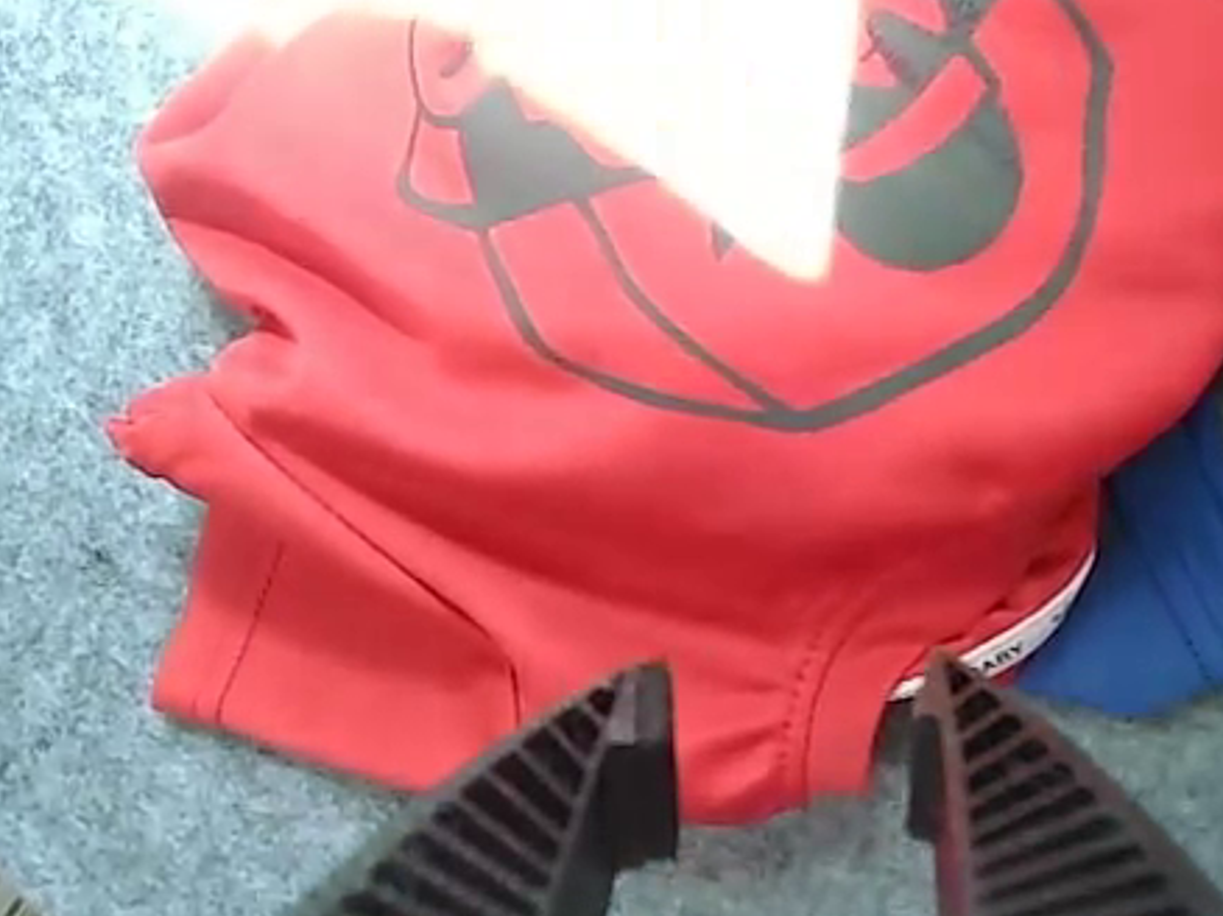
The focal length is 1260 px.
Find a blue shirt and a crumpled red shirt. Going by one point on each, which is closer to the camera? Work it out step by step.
Blue shirt: pixel (1193, 587), depth ≈ 25.2 cm
Crumpled red shirt: pixel (693, 375), depth ≈ 21.7 cm
Depths: 21.7 < 25.2
Answer: crumpled red shirt
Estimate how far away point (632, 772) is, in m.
0.119
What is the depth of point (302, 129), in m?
0.247
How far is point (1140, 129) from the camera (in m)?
0.223
